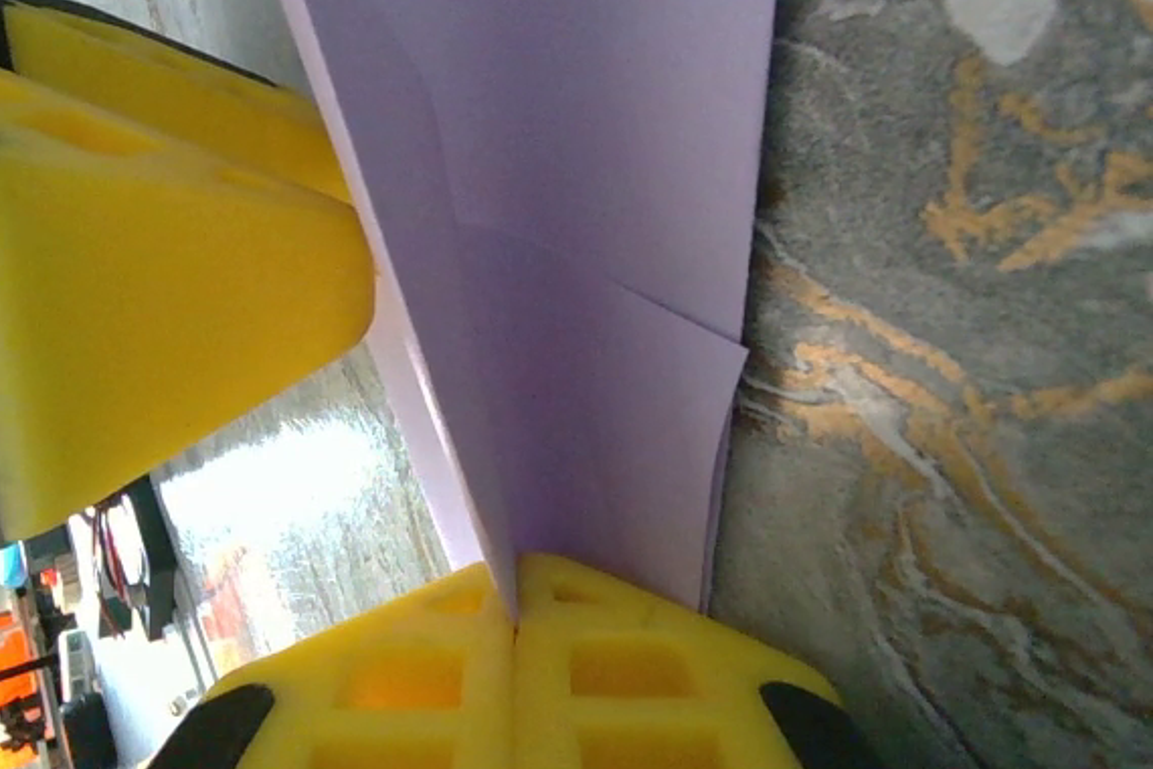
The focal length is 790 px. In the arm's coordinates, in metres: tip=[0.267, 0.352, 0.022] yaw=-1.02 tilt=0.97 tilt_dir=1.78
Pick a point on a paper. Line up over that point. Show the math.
Paper: at (567, 116)
Going straight down, the gripper lands at: (562, 579)
Error right in the picture: about 0.009 m
Error up in the picture: about 0.054 m
Picture right, in the arm's axes = (cos(yaw), sin(yaw)) = (cos(-1.02), sin(-1.02)) = (0.523, -0.852)
Picture up, in the arm's axes = (-sin(yaw), cos(yaw)) = (0.852, 0.523)
Move = error right * picture right + error up * picture up = 0.009 * (0.523, -0.852) + 0.054 * (0.852, 0.523) = (0.051, 0.021) m
Goal = tip + move = (0.267, 0.352) + (0.051, 0.021) = (0.318, 0.373) m
Length of the move = sqrt(0.051^2 + 0.021^2) = 0.055 m
Lined up before the move (within 0.02 m)? 0.055 >= 0.02, so no
